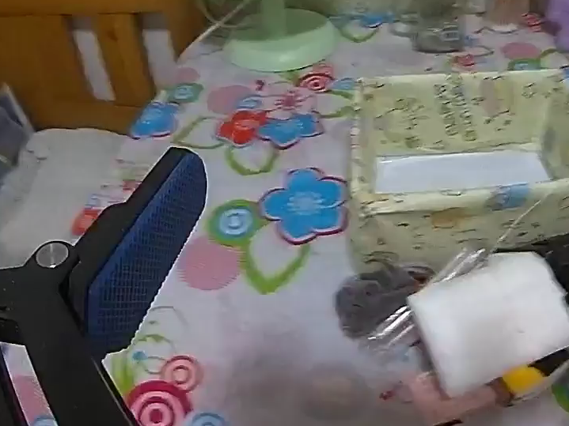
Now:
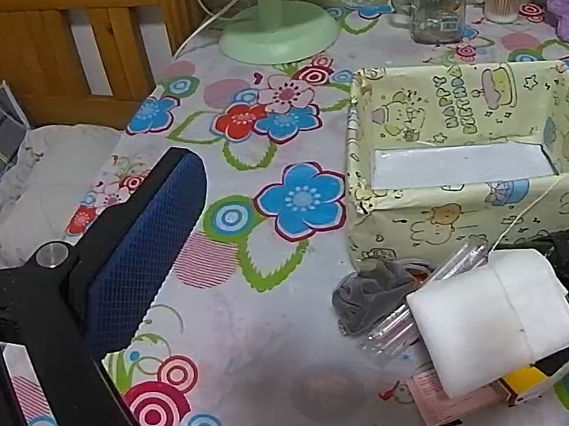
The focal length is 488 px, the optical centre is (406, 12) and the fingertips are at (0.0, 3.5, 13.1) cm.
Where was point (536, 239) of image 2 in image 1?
[534, 242]
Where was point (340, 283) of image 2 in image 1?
[343, 285]
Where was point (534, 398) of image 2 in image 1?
[532, 399]
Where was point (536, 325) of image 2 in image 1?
[534, 326]
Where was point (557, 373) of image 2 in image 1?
[554, 374]
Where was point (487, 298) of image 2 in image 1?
[485, 300]
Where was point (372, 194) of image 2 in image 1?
[374, 199]
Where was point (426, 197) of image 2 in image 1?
[428, 201]
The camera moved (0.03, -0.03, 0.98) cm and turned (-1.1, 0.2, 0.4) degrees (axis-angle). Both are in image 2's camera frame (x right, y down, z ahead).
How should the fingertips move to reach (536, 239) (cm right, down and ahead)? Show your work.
Same point in image 1: (534, 242)
Lens distortion: too large to triangulate
Depth by eye ≈ 31.8 cm
Right of the camera ≈ 9.4 cm
Down from the camera ≈ 16.5 cm
Offset = (right, down, depth) − fingertips = (9.4, 16.5, 31.8) − (0.0, 3.5, 13.1) = (9.4, 13.0, 18.7) cm
Is that point where the fingertips would close? no
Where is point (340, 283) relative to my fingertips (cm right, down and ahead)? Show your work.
Same point in image 1: (343, 285)
Lens distortion: too large to triangulate
Depth by eye ≈ 29.3 cm
Right of the camera ≈ -4.5 cm
Down from the camera ≈ 18.4 cm
Offset = (right, down, depth) − fingertips = (-4.5, 18.4, 29.3) − (0.0, 3.5, 13.1) = (-4.5, 14.9, 16.2) cm
Is that point where the fingertips would close? no
